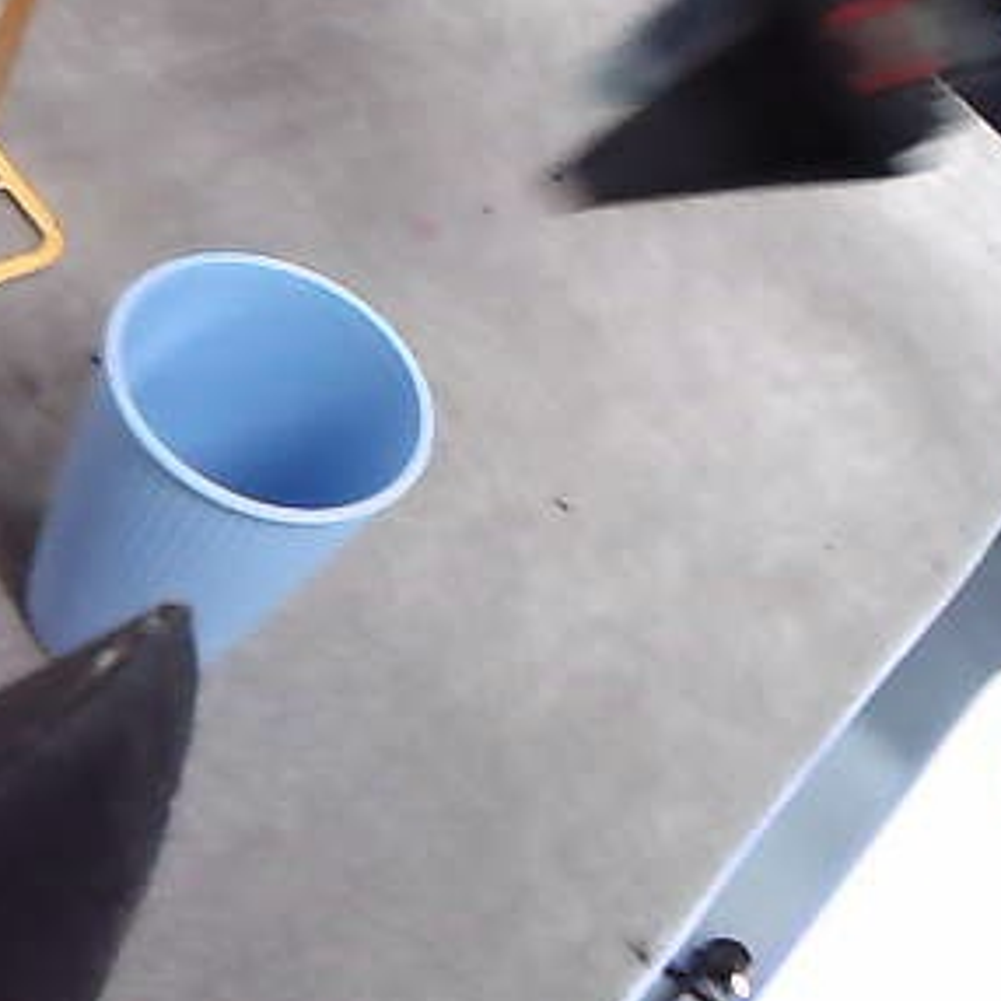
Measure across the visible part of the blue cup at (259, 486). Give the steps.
Actual size ≈ 7.5 cm
Endpoints: (74, 426), (364, 520)
Size in pixels = sqrt((364 - 74)^2 + (520 - 426)^2) = 305 px
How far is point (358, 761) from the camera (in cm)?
46.3
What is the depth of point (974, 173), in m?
0.943
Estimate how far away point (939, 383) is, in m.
0.771
